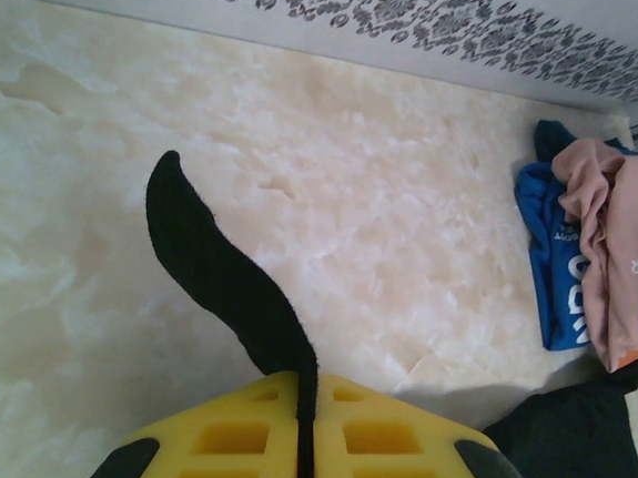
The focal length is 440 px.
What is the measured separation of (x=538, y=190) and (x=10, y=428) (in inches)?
18.58

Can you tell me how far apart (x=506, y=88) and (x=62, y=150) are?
438 millimetres

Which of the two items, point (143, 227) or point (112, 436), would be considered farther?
point (143, 227)

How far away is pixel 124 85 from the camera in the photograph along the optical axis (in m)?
0.266

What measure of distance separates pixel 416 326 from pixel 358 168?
136mm

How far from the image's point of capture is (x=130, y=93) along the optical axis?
0.877ft

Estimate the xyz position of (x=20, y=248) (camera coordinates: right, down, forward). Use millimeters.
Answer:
(-157, 5, 221)

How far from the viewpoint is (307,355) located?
80mm

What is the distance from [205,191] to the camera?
0.282 m

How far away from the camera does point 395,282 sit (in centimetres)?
35.3

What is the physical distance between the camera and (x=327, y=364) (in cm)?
30.7

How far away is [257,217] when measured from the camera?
0.299 metres

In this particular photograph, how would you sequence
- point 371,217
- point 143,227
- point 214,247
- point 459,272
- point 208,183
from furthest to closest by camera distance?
point 459,272
point 371,217
point 208,183
point 143,227
point 214,247

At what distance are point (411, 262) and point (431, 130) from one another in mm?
132

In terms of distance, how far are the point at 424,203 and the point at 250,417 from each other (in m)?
0.339

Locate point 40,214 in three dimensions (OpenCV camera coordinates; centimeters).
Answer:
(-15.1, -1.3, 22.9)

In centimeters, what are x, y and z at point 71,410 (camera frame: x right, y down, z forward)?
(-12.8, 8.9, 22.0)

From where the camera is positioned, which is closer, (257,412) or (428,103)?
(257,412)

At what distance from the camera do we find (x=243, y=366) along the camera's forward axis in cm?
27.4

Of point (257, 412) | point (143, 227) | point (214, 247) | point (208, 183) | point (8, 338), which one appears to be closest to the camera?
point (257, 412)

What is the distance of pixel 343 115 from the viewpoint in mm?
357

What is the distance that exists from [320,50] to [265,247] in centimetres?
17.0

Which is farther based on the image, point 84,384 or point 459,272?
point 459,272
